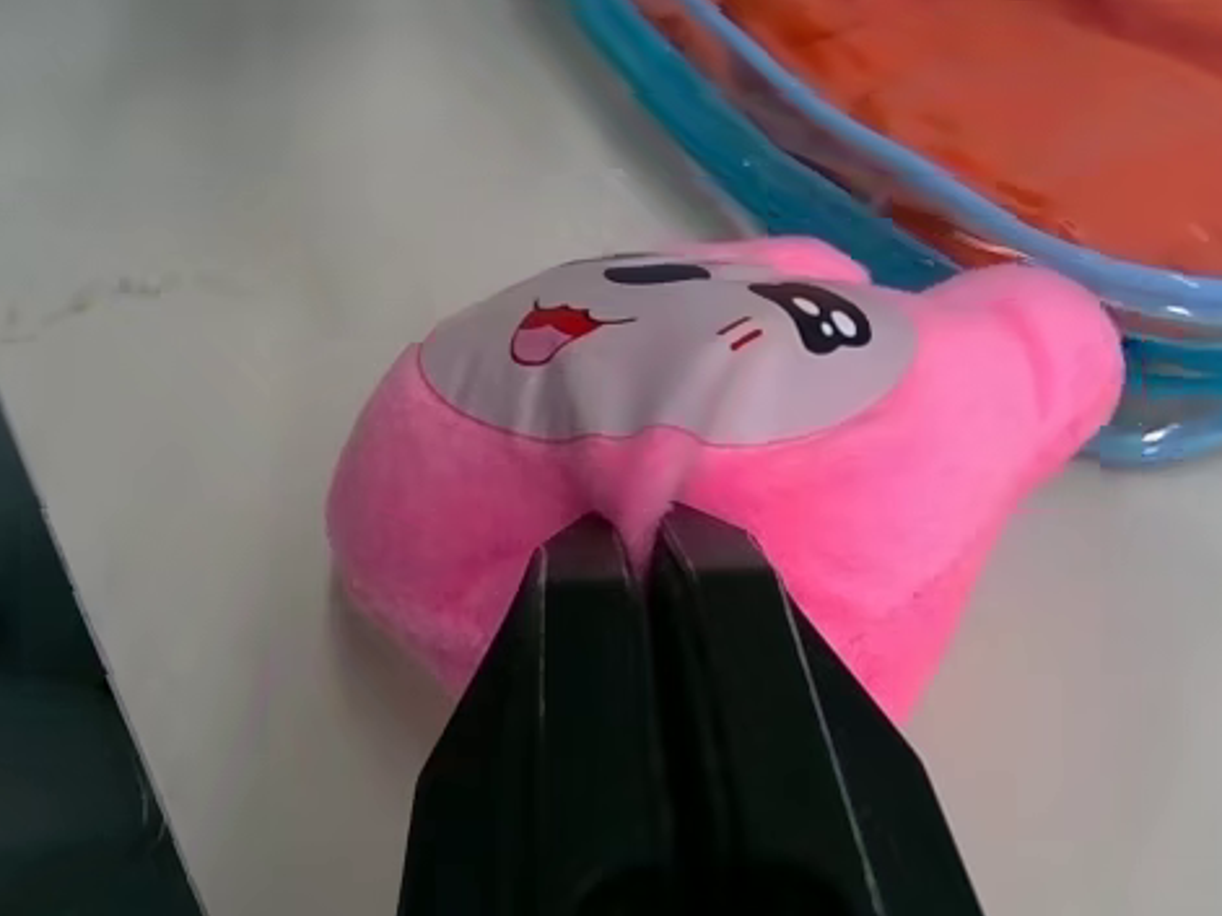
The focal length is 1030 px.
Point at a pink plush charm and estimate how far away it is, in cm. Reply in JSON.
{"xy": [865, 426], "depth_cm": 11.1}
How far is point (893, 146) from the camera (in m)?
0.170
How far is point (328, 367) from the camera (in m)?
0.197
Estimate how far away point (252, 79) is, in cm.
24.2
